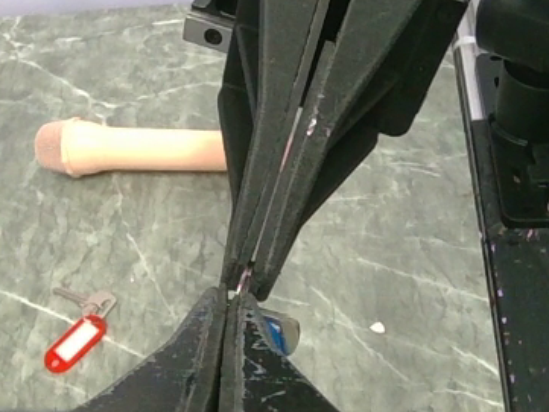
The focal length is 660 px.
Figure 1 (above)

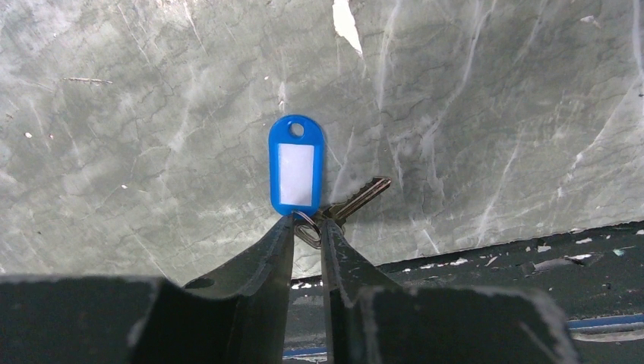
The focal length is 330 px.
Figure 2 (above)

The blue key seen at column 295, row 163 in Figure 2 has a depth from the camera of 13.8 centimetres.
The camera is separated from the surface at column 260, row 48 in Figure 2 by 11.5 centimetres.
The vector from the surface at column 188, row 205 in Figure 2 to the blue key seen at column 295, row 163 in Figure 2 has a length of 6.1 centimetres.
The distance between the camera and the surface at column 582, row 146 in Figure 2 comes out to 12.3 centimetres.
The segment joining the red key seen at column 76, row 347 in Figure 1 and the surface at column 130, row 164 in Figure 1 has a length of 16.7 centimetres.
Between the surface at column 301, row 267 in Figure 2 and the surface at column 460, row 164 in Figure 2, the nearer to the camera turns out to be the surface at column 460, row 164 in Figure 2.
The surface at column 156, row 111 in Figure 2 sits 13.3 centimetres from the camera.
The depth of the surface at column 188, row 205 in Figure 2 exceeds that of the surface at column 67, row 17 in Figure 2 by 4.4 centimetres.
